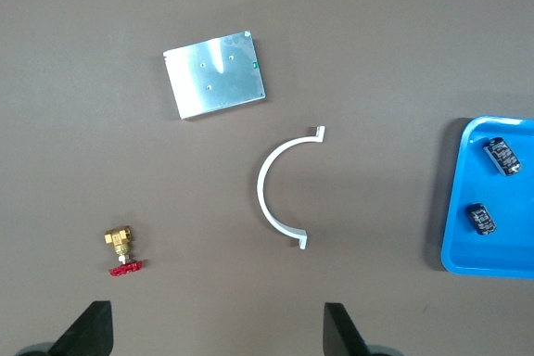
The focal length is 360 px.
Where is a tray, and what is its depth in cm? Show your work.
Location: (503, 252)
Edges: (487, 116), (487, 275)
Span in pixels = 275 - 116 = 159 px
True span: about 26.6 cm
Distance = focal length * true span / span in pixels = 360 * 26.6 / 159 = 60.2 cm
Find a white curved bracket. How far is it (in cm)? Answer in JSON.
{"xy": [298, 234], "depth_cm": 58.3}
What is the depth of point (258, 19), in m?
0.55
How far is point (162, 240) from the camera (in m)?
0.60
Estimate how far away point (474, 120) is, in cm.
56.0
